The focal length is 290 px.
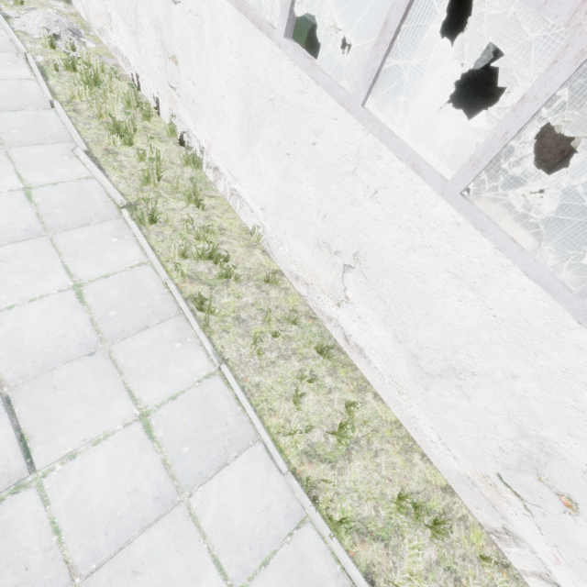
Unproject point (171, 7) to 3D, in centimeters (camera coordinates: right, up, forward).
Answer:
(-188, 443, 455)

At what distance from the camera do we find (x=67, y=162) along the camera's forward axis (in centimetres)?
500

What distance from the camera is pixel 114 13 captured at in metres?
6.14

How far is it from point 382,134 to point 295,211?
1.65 meters

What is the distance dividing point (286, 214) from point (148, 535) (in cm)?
411

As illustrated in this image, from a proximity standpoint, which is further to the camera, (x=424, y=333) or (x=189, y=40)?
(x=189, y=40)

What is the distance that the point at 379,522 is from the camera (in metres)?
3.55

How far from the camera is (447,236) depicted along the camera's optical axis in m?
2.73

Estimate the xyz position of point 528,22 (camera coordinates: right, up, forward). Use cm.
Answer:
(1123, 1294, 1402)

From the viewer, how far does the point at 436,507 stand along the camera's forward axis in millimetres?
3830

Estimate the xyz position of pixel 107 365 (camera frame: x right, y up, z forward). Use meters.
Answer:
(-2.26, -0.88, 3.57)

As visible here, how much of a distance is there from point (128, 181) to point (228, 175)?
1.76 m

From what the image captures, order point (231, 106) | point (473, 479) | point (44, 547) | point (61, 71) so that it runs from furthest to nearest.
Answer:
point (61, 71) → point (231, 106) → point (473, 479) → point (44, 547)

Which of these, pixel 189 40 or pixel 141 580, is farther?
pixel 189 40

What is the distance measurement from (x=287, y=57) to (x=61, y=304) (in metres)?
4.07

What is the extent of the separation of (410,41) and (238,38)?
7324mm

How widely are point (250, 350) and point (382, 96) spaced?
9.83 meters

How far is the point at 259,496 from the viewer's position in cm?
329

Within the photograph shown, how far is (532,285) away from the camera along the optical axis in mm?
2367

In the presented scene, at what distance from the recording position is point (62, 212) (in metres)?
4.48

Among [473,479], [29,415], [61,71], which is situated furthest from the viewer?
[61,71]

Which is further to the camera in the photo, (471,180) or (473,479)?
(473,479)

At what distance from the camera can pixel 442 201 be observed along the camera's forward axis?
264 centimetres
